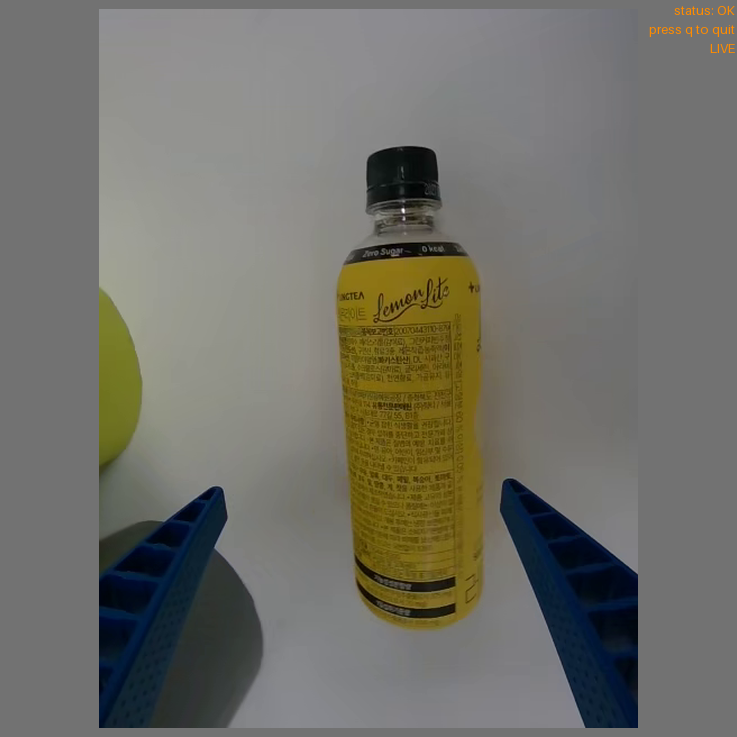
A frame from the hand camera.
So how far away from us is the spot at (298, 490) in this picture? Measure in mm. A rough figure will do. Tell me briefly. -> 279 mm, roughly.
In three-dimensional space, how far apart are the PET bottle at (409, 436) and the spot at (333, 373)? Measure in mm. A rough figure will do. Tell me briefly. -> The distance is about 88 mm.
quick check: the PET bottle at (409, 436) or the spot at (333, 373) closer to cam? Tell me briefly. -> Going with the PET bottle at (409, 436).
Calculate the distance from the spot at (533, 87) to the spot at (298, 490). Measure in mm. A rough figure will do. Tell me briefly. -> My estimate is 245 mm.
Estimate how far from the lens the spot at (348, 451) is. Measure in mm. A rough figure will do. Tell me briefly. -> Looks like 200 mm.
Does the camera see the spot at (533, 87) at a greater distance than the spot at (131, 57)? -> no
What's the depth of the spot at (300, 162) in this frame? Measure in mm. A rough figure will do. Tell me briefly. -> It's about 234 mm away.
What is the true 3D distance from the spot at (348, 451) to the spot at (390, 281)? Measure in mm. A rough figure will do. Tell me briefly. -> It comes to 79 mm.
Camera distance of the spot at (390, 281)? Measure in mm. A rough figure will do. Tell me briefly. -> About 167 mm.
